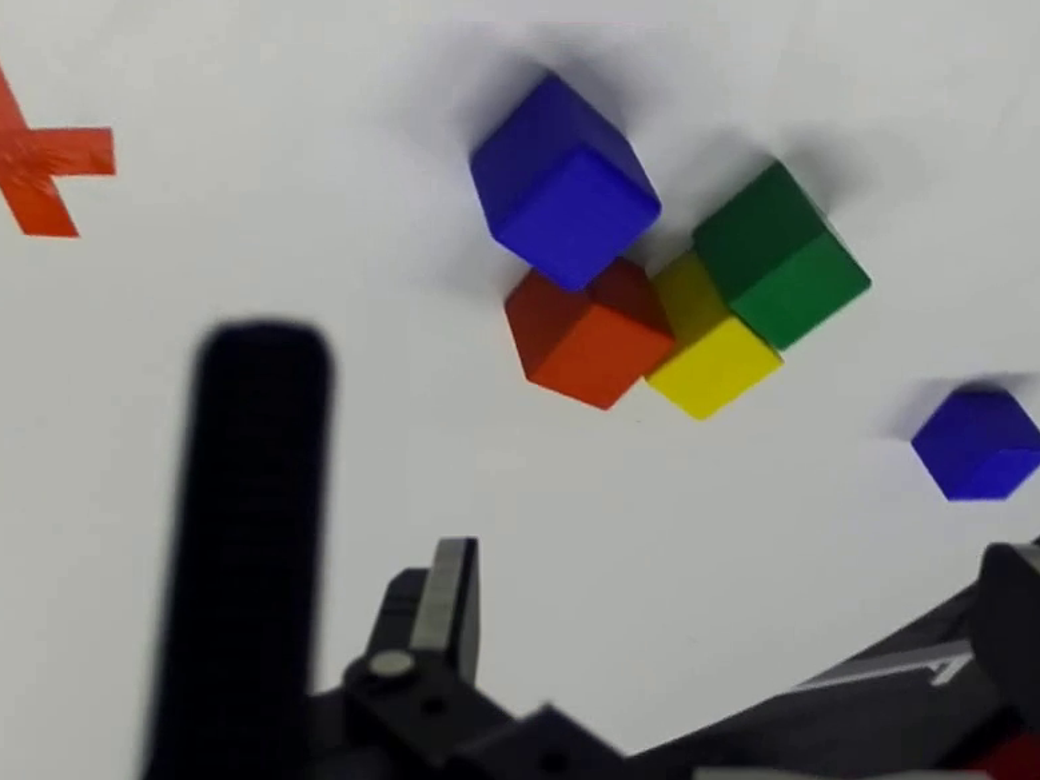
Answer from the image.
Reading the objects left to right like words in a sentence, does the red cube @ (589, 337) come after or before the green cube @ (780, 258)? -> before
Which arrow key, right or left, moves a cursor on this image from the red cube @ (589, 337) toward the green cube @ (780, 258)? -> right
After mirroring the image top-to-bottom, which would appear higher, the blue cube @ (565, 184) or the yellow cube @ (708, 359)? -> the yellow cube
